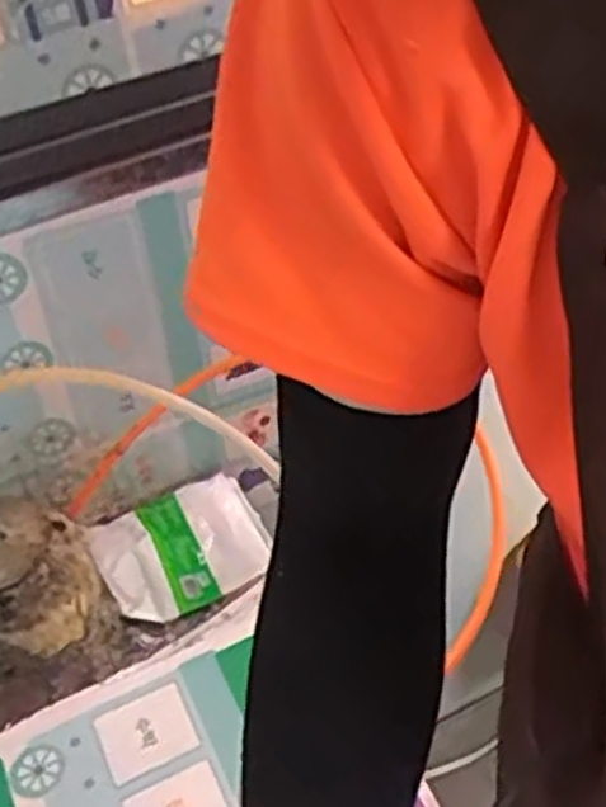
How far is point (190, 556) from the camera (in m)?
0.867
